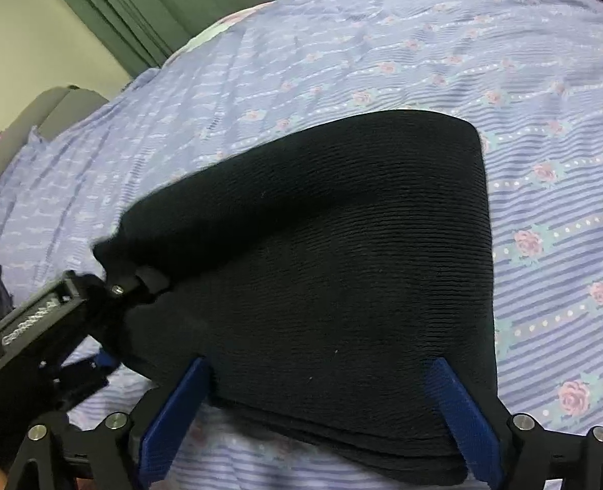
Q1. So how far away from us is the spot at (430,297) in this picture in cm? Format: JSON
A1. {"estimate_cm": 11.2}

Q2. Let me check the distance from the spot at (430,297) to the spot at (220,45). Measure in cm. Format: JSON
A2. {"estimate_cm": 92.3}

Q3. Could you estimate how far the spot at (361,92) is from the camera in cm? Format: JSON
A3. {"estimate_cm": 30.7}

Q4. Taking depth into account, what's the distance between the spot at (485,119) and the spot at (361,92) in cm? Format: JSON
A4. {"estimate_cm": 13.8}

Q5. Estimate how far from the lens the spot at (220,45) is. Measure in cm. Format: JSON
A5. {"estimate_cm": 75.3}

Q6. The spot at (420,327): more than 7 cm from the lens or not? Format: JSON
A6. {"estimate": true}

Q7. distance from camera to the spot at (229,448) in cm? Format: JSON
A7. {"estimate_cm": 17.8}

